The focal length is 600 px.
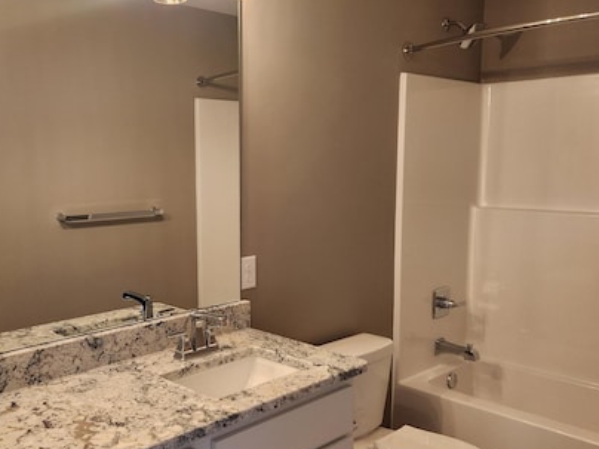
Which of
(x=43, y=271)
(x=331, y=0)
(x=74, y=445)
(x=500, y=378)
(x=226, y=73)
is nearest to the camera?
(x=74, y=445)

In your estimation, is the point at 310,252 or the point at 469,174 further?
the point at 469,174

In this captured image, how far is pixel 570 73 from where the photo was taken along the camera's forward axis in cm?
311

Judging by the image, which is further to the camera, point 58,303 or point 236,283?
point 236,283

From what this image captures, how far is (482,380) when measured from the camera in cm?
329

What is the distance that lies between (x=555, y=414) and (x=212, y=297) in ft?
6.41

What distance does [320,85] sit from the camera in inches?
94.5

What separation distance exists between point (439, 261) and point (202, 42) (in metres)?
1.72

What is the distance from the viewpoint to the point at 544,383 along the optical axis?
123 inches

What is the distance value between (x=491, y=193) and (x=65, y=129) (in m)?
2.41

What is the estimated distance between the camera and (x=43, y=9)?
5.16 feet

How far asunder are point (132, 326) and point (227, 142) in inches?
27.9

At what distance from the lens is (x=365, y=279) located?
2696 millimetres

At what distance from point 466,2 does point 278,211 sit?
1.69 metres

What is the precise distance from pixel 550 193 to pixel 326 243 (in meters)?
1.36

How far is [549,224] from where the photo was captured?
3.16 metres

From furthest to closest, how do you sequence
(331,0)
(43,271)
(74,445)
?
(331,0) > (43,271) > (74,445)

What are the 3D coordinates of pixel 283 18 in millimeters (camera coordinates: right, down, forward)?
(-61, -756, 2229)

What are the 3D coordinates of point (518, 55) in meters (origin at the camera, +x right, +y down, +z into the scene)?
(1.12, -0.87, 3.25)

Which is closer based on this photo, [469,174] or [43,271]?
[43,271]

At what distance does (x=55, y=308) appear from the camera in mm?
1626

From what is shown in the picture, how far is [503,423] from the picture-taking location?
2663 mm

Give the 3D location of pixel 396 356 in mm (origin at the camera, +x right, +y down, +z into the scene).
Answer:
(446, 616, 2865)
